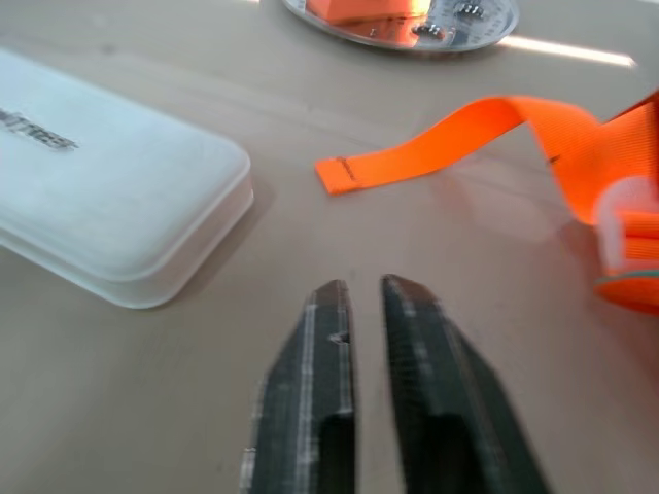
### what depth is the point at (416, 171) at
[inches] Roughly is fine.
about 8 in

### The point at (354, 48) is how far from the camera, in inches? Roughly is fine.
about 11 in

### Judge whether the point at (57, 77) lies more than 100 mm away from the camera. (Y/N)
Y

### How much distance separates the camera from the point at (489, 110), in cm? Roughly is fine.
about 18 cm

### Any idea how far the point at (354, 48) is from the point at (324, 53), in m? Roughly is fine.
about 0.02 m

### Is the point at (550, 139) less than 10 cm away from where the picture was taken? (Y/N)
N

